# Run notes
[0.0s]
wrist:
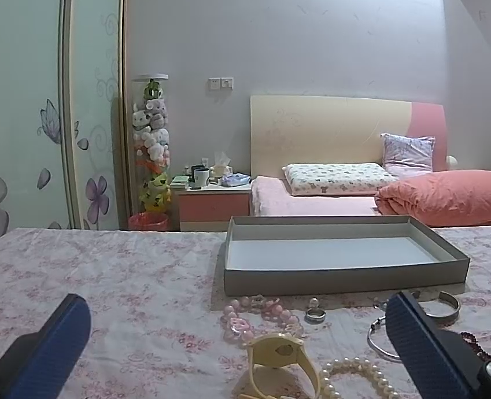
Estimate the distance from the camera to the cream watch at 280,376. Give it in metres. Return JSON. {"estimate_m": 0.27}
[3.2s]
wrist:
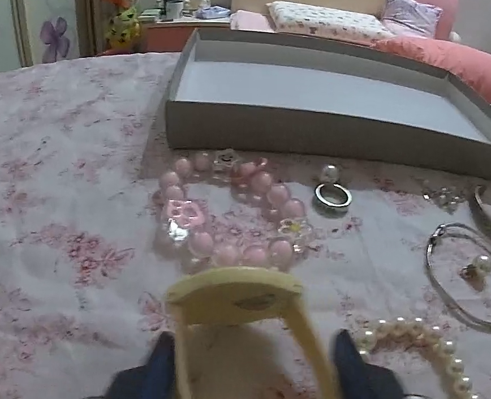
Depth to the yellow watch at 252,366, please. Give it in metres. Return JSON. {"estimate_m": 0.12}
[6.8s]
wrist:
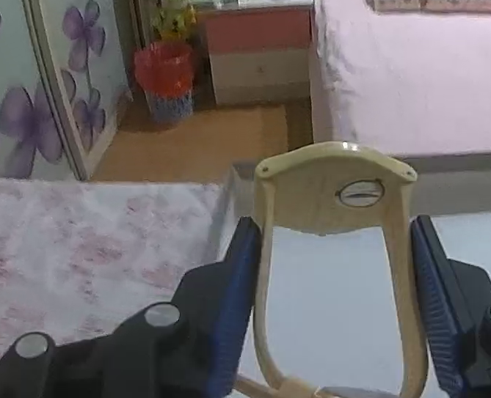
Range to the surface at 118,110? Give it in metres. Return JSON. {"estimate_m": 1.92}
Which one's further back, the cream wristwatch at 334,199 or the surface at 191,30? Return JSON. {"estimate": "surface at 191,30"}
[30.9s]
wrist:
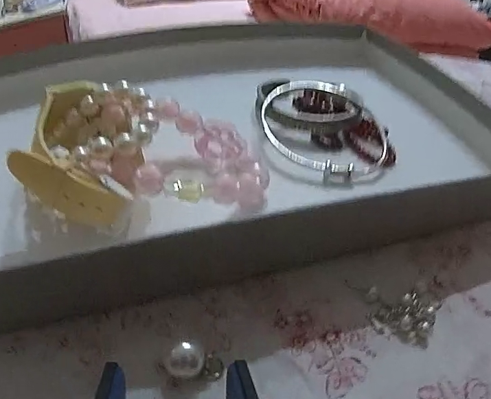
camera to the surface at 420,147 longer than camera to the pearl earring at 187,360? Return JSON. {"estimate": true}
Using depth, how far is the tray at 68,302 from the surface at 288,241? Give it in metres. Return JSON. {"estimate_m": 0.08}
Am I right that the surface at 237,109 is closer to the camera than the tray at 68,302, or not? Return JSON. {"estimate": false}
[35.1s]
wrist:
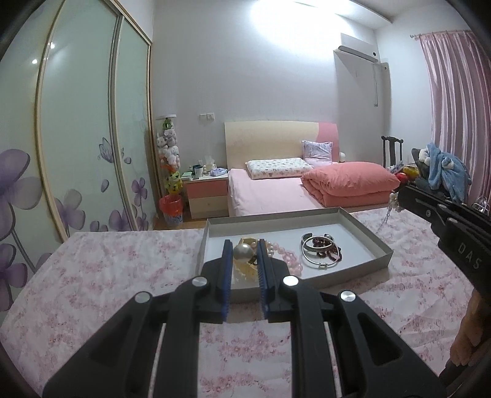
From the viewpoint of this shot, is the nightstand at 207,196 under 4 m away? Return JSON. {"estimate": true}
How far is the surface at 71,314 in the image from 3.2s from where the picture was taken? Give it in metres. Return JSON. {"estimate_m": 0.13}
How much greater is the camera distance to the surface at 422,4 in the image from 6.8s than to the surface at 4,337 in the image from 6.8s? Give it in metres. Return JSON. {"estimate_m": 1.19}
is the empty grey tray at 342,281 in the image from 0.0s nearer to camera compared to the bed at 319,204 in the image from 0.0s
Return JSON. {"estimate": true}
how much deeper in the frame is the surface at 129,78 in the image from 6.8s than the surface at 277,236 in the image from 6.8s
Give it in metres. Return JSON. {"estimate_m": 1.75}
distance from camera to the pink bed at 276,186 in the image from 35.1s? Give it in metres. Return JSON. {"estimate_m": 1.60}
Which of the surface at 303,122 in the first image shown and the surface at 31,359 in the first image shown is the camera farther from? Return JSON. {"estimate": "surface at 303,122 in the first image shown"}
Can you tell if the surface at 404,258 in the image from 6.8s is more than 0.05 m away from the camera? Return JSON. {"estimate": true}
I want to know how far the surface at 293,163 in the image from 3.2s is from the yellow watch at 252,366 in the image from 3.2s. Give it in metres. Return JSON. {"estimate_m": 0.14}
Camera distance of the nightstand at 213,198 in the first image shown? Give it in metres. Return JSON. {"estimate_m": 2.14}
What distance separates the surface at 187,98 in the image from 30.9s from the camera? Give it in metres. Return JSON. {"estimate_m": 0.27}
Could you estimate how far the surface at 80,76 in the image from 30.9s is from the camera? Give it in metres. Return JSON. {"estimate_m": 0.27}
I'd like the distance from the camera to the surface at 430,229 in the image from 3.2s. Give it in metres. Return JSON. {"estimate_m": 0.19}
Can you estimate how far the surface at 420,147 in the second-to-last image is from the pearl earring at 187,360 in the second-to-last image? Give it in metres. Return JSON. {"estimate_m": 0.20}
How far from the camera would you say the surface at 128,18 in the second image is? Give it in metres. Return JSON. {"estimate_m": 1.74}
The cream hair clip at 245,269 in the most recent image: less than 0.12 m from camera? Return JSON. {"estimate": false}
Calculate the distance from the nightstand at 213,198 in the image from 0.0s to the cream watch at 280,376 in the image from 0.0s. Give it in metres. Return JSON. {"estimate_m": 1.89}
